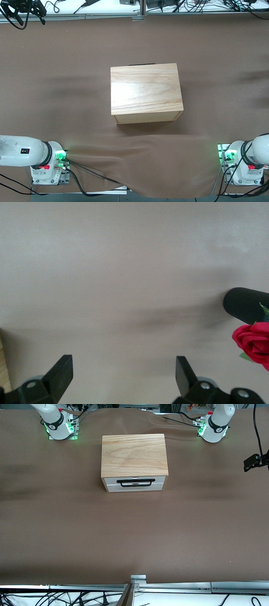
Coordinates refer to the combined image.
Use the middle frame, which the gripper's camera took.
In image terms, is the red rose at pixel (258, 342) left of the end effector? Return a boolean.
False
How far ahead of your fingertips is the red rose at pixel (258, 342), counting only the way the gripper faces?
Along the gripper's pointing direction, the red rose at pixel (258, 342) lies ahead of the fingertips by 6.5 cm.
